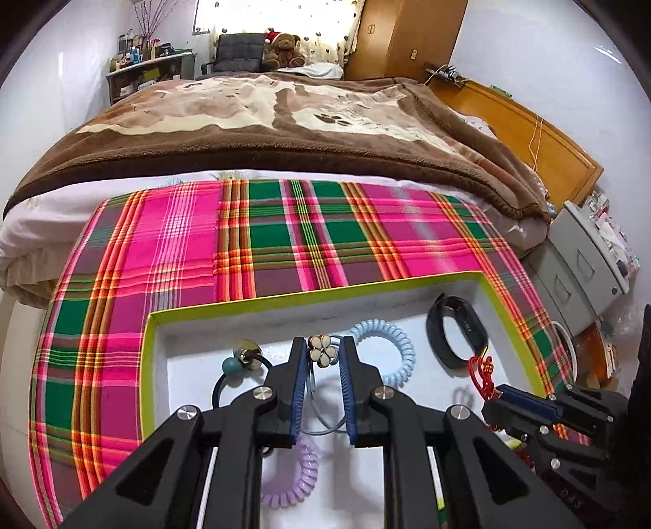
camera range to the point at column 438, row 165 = 452 mm.
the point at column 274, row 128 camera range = 543 mm.
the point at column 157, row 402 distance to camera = 111 mm.
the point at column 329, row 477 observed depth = 116 mm.
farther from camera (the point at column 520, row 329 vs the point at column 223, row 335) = The point at column 520, row 329.
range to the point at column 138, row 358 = 137 mm.
